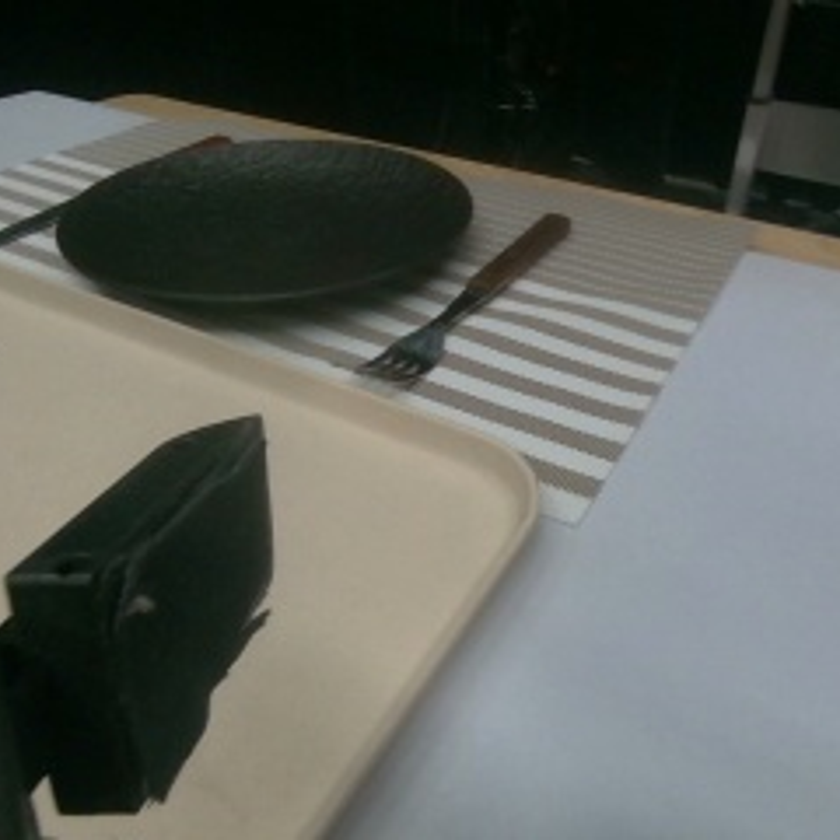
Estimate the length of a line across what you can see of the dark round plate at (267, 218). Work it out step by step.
True span ~ 20.0 cm
Opposite edges: (61, 222), (467, 222)
Span in the image = 467 - 61 = 406 px
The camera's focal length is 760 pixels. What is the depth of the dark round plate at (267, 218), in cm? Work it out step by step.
Distance from the camera = focal length * true span / span in the image = 760 * 20.0 / 406 = 37.4 cm
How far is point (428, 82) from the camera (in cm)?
154.8
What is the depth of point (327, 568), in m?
0.230
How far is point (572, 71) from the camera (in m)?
1.935
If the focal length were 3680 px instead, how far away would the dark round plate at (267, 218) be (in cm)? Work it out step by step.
Distance from the camera = focal length * true span / span in the image = 3680 * 20.0 / 406 = 181.3 cm
